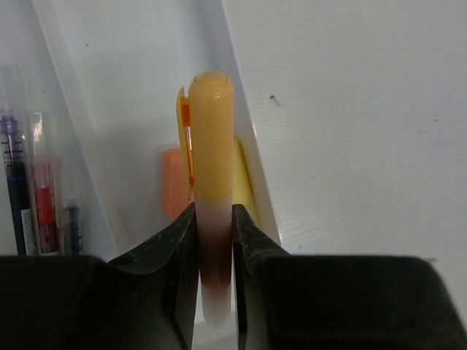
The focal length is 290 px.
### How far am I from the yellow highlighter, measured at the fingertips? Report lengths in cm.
7.2

